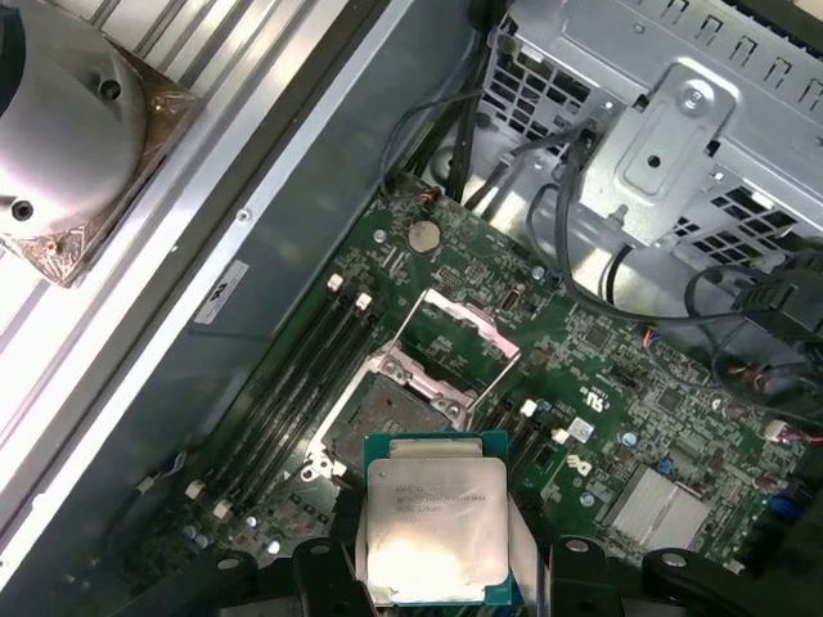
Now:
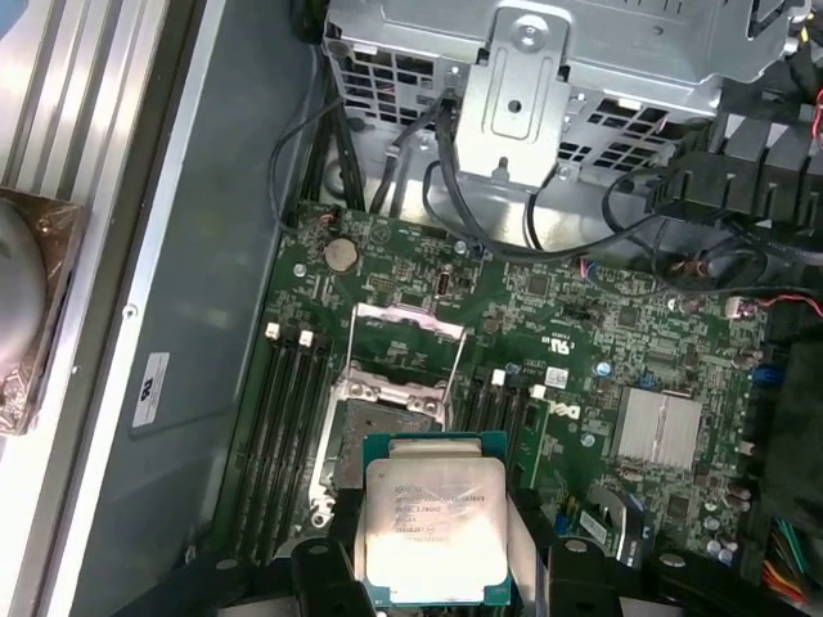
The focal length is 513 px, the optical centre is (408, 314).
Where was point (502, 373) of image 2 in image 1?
[533, 405]
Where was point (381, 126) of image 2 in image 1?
[505, 131]
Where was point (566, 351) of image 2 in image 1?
[599, 409]
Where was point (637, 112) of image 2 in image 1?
[765, 211]
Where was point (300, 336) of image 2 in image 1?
[358, 297]
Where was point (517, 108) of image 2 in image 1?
[655, 164]
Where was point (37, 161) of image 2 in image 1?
[172, 44]
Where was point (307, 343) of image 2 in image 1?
[363, 307]
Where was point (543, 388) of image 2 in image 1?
[566, 435]
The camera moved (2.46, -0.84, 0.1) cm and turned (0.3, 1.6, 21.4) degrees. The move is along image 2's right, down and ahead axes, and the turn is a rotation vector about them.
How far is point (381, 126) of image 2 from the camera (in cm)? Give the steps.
Same point in image 1: (505, 131)
Lens distortion: small
With the camera's turn undone = (505, 131) rotated by (-0.3, -1.6, -21.4) degrees = (418, 114)
Shift in x = 418 - 381 = 37 px
Pixels from centre = 418 - 408 = 10 px
Depth = (focal length * move right - pixels from centre * move ahead) / shift = (513 * 2.46 - 10 * 0.1) / 37 = (1261.98 - 1) / 37 = 1260.98 / 37 = 34.1 cm
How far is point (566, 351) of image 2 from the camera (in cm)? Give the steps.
Same point in image 1: (599, 409)
Lens distortion: small
With the camera's turn undone = (599, 409) rotated by (-0.3, -1.6, -21.4) degrees = (605, 338)
Shift in x = 605 - 566 = 39 px
Pixels from centre = 605 - 408 = 197 px
Depth = (focal length * move right - pixels from centre * move ahead) / shift = (513 * 2.46 - 197 * 0.1) / 39 = (1261.98 - 19.7) / 39 = 1242.28 / 39 = 31.9 cm
